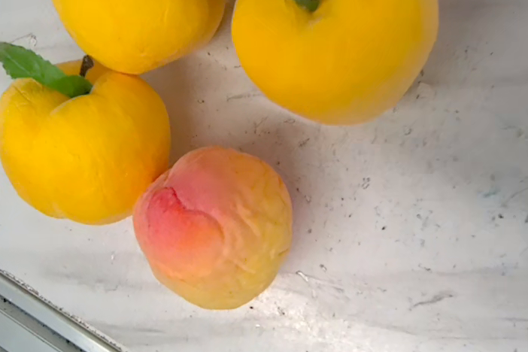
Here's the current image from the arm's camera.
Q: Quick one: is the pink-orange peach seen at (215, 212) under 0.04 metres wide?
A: Nope.
